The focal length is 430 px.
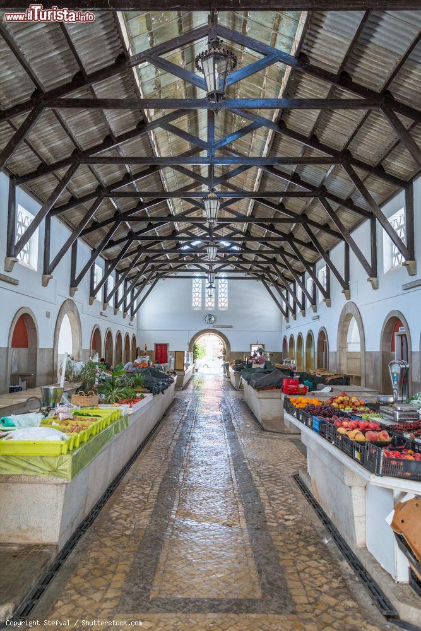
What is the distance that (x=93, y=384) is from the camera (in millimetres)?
6574

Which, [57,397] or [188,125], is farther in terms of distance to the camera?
[188,125]

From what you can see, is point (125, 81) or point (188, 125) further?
point (188, 125)

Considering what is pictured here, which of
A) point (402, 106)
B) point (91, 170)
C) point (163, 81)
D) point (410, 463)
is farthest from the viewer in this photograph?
point (91, 170)

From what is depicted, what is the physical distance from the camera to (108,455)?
16.3ft

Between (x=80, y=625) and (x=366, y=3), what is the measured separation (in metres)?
6.05

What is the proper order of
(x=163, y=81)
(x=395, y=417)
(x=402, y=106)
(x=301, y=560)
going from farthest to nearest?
(x=163, y=81)
(x=402, y=106)
(x=395, y=417)
(x=301, y=560)

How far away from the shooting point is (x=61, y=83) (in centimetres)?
676

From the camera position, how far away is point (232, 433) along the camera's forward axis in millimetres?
8289

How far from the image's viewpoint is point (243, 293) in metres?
24.8

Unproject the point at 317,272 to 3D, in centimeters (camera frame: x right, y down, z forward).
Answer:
(410, -163, 1631)

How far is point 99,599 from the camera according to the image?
2.82 metres

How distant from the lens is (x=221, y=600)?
2.83 metres

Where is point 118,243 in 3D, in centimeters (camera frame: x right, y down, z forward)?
(-328, -257, 1529)

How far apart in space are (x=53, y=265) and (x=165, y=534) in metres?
8.14

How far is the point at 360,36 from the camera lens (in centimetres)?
587

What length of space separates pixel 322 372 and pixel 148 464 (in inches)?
285

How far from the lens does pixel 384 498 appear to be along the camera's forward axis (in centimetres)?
309

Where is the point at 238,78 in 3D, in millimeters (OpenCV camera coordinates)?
(395, -3371, 6070)

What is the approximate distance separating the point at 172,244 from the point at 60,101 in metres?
13.1

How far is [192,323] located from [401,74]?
19.3 metres

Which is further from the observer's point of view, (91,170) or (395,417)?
(91,170)

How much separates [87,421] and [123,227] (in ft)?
37.1
